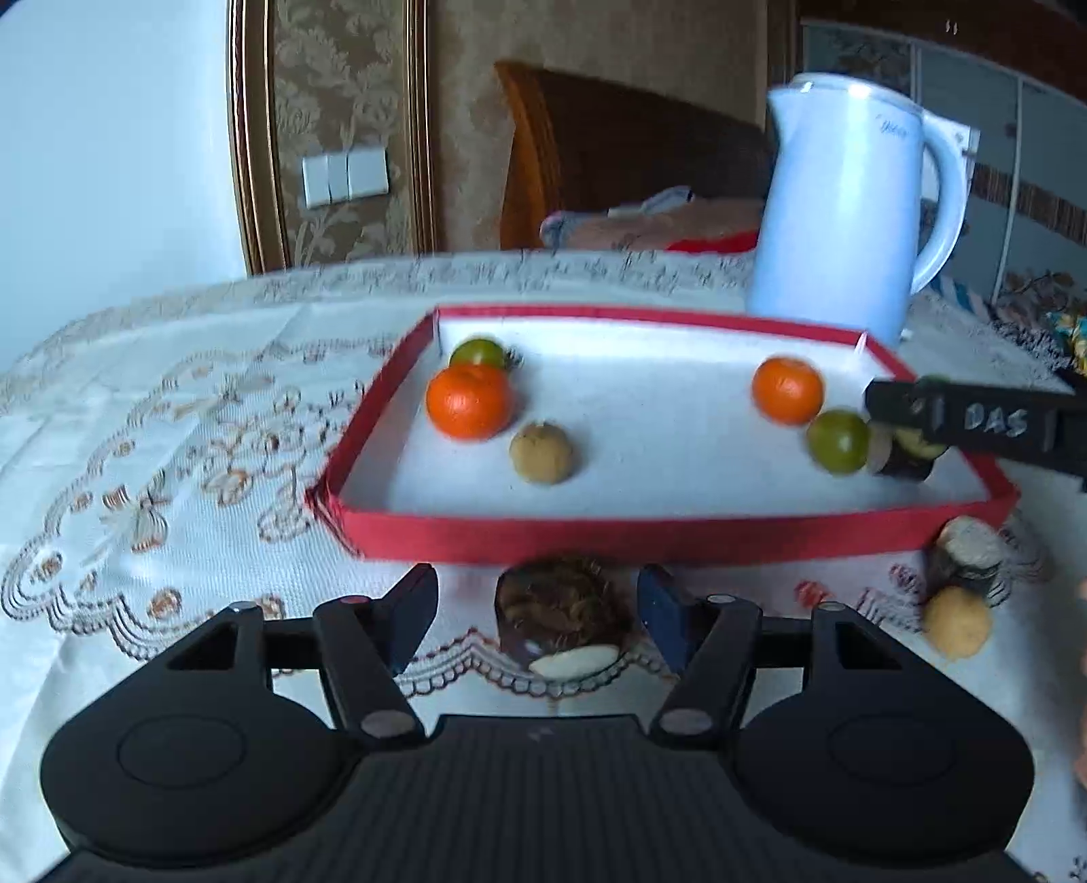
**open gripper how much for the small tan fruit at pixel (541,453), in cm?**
2.8 centimetres.

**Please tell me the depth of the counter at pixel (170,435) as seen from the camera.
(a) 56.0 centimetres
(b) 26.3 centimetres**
(b) 26.3 centimetres

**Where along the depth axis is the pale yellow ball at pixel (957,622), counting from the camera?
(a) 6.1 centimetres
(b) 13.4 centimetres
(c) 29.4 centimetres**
(b) 13.4 centimetres

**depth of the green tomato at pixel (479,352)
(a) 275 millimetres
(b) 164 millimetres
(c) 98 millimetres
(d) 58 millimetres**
(a) 275 millimetres

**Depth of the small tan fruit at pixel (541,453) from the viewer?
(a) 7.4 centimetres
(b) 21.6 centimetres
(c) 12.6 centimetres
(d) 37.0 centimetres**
(b) 21.6 centimetres

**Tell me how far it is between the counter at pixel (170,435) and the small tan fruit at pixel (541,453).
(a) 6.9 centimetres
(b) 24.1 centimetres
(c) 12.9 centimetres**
(b) 24.1 centimetres

